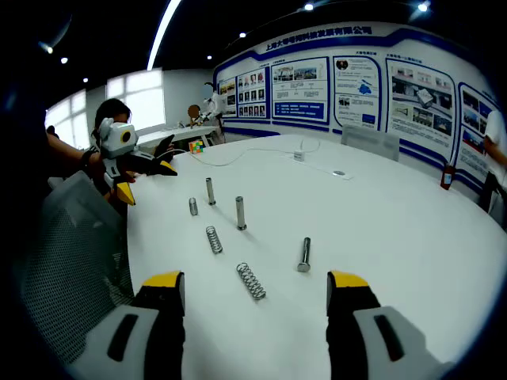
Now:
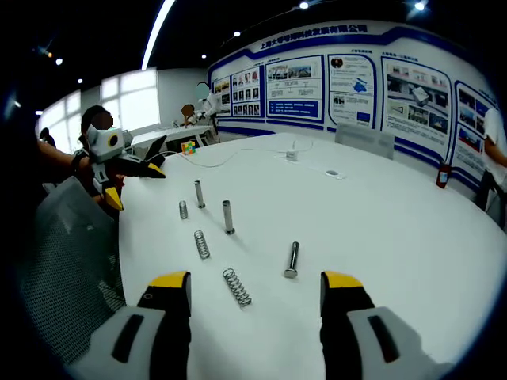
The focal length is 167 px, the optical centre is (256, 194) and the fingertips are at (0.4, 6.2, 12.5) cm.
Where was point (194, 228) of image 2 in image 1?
[206, 224]
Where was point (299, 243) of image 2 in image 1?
[310, 239]
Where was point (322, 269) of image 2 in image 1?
[329, 269]
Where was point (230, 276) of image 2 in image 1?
[244, 270]
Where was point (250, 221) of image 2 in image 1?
[261, 218]
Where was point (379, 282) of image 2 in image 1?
[384, 281]
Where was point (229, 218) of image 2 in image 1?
[241, 214]
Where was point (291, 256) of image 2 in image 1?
[303, 250]
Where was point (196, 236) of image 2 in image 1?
[207, 231]
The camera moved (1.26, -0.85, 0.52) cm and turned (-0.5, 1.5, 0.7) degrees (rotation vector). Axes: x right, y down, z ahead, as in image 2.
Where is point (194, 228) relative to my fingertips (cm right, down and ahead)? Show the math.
Match in image 1: (206, 224)
Lens distortion: small
With the camera's turn undone = (206, 224) rotated by (0.5, -1.5, -0.7) degrees = (202, 223)
Parallax in x = 202 − 194 = 8 px, too small to triangulate
Depth by eye ≈ 28.1 cm
Right of the camera ≈ -11.1 cm
Down from the camera ≈ 6.0 cm
From the fingertips = (right, down, depth) − fingertips = (-11.1, 6.0, 28.1) − (0.4, 6.2, 12.5) = (-11.5, -0.2, 15.6) cm
If I closed now, would that point be between the fingertips? no
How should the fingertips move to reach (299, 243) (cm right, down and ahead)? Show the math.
Match in image 1: (310, 239)
Lens distortion: small
With the camera's turn undone = (310, 239) rotated by (0.5, -1.5, -0.7) degrees = (306, 236)
Parallax in x = 306 − 299 = 7 px, too small to triangulate
Depth by eye ≈ 24.8 cm
Right of the camera ≈ 6.8 cm
Down from the camera ≈ 7.6 cm
From the fingertips = (right, down, depth) − fingertips = (6.8, 7.6, 24.8) − (0.4, 6.2, 12.5) = (6.4, 1.4, 12.3) cm
If I closed now, would that point be between the fingertips? no
